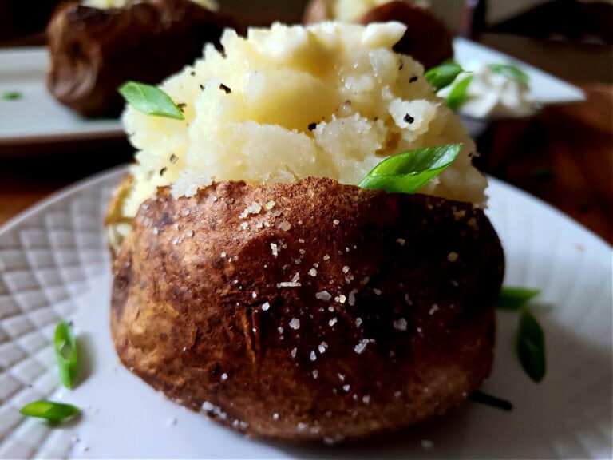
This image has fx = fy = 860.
What's the depth of the green onion slice located at [410, 168] in this frame in mm?
174
I want to know how far the baked potato on platter located at [304, 243] is from the camera. Report lengths in mm.
175
I need to know if the mashed potato filling located at [296, 115] is closer than 300 mm to the camera. (yes/no)
yes
How far is the surface at [357, 301] from where the picture was taken in mm?
178
